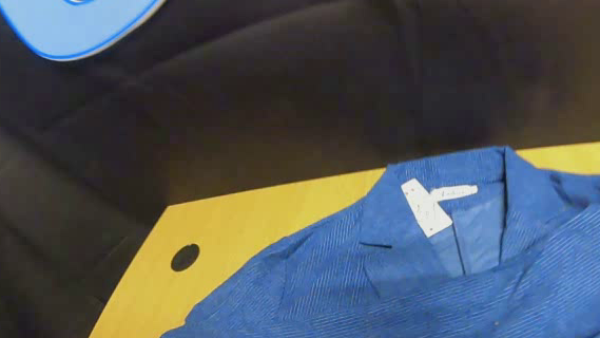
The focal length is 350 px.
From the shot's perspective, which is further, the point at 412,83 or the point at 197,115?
the point at 197,115

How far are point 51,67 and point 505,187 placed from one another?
0.606m

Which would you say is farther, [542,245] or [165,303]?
[165,303]

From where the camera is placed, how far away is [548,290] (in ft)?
0.648

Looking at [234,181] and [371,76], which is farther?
[234,181]

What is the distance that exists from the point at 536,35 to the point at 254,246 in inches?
16.67

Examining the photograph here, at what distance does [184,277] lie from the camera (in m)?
0.405

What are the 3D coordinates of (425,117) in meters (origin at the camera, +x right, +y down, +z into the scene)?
(0.143, -0.071, 0.369)

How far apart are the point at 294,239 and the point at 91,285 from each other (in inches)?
21.59

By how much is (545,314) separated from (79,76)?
59.4 centimetres

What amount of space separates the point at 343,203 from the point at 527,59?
294 millimetres

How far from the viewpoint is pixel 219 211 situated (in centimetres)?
50.8

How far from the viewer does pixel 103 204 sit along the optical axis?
590mm

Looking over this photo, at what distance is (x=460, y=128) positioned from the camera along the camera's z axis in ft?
1.207

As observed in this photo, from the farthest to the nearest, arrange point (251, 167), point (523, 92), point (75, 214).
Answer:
point (75, 214), point (251, 167), point (523, 92)

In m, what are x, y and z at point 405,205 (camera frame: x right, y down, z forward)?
(0.115, 0.043, 0.355)

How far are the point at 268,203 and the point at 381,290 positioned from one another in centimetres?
24.5

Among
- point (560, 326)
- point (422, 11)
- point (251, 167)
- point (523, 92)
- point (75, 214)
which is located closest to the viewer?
point (560, 326)

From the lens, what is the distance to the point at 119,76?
15.07 inches

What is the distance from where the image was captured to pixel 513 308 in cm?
20.1

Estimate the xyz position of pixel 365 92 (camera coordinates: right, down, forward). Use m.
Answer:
(0.071, -0.098, 0.362)

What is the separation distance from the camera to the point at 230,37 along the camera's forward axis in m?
0.334

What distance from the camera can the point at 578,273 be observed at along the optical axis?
19.5 cm
